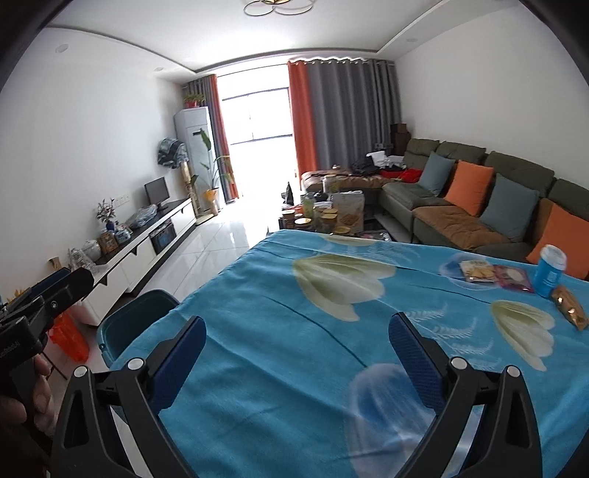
Which is nearer in depth, the blue tablecloth at x=294, y=316 or the surface at x=154, y=214?
Answer:
the blue tablecloth at x=294, y=316
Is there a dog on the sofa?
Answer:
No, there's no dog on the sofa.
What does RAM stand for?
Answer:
Random access memory
how far away is the surface at x=239, y=221 from the camera in this shot
No need to be exact.
Answer:
2.8 m
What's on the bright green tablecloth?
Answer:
The tablecloth is actually blue, and it has some small packets and a blue and white container on it.
quick check: the snack packet at x=476, y=271 or the surface at x=321, y=389 closer to cam?
Answer:
the surface at x=321, y=389
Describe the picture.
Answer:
A bright living room with a cloth-covered table in front, a long cushioned sofa on the right, a low white cabinet on the left, curtains at the far window, and black gripper jaws in the foreground.
